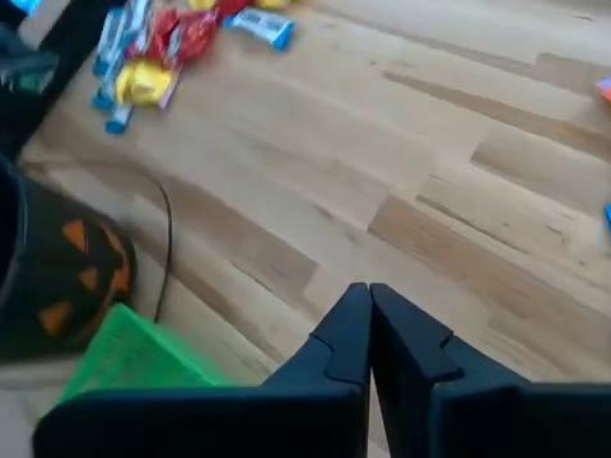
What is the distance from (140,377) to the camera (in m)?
0.39

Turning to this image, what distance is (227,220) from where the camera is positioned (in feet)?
1.34

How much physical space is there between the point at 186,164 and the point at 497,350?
1.137 ft

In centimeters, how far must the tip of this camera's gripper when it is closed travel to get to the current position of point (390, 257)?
23.1

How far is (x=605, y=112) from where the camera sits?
297 millimetres

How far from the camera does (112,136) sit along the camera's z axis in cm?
50.9

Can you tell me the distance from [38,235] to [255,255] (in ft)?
0.54

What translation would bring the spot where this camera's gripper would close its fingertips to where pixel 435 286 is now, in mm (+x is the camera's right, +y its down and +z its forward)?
(83, 26, 204)

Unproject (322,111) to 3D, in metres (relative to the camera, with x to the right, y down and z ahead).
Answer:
(0.017, -0.114, 0.400)

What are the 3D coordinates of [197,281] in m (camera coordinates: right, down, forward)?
(-0.101, 0.050, 0.400)

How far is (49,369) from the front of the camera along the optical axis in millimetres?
440

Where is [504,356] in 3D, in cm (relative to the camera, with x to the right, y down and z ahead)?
(14.0, 9.0, 28.0)

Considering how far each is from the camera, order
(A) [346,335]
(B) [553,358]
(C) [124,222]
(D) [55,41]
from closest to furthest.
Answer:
(A) [346,335], (B) [553,358], (C) [124,222], (D) [55,41]

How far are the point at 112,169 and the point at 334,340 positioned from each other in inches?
19.10

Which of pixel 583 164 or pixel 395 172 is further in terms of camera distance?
pixel 395 172

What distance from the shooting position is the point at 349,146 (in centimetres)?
37.7

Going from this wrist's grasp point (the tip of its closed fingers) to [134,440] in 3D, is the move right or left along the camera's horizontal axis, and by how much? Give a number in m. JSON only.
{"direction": "left", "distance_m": 0.033}

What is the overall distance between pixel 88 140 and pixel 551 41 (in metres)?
0.51

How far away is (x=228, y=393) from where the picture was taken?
0.117 ft

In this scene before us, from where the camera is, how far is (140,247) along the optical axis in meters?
0.44

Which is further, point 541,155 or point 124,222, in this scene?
point 124,222

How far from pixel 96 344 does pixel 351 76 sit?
33.0cm

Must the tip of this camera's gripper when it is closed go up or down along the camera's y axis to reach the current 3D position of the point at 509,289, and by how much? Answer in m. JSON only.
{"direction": "down", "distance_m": 0.025}

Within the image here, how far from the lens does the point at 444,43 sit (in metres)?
0.37

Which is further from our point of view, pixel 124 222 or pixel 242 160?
pixel 124 222

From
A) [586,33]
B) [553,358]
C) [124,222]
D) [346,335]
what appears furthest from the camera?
[124,222]

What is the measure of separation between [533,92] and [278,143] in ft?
0.76
